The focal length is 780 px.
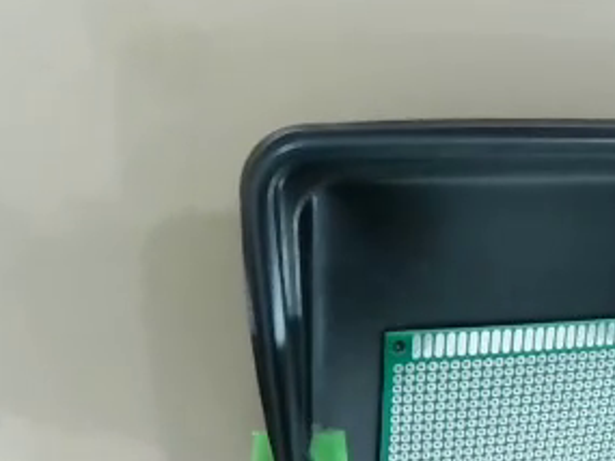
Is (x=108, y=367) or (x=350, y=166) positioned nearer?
(x=350, y=166)

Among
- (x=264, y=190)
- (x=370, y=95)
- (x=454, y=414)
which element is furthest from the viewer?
(x=454, y=414)

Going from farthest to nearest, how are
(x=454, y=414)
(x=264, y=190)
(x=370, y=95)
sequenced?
(x=454, y=414) → (x=370, y=95) → (x=264, y=190)

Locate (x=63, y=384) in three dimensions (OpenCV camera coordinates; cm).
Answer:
(-4.8, 3.0, 14.6)

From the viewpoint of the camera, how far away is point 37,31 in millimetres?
128

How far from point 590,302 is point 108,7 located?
11.2 centimetres

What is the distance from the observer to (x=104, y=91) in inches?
5.22

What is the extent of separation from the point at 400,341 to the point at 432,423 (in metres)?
0.02

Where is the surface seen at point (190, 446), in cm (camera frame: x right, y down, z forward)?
(-2.4, 4.4, 15.4)

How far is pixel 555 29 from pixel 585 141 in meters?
0.03

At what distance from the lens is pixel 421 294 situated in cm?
15.3

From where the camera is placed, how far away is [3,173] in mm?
134

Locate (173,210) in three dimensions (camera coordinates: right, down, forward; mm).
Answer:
(-24, -4, 140)

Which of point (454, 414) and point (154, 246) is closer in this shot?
point (154, 246)

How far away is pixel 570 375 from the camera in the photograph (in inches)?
6.38

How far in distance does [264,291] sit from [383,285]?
37mm

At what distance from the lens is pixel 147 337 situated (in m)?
0.15

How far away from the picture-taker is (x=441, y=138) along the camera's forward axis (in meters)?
0.12

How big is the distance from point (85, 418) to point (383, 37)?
94 mm

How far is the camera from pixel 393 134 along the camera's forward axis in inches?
4.57

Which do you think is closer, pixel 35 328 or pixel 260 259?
pixel 260 259

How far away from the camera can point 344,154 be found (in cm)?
11.6

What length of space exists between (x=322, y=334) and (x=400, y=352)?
17mm
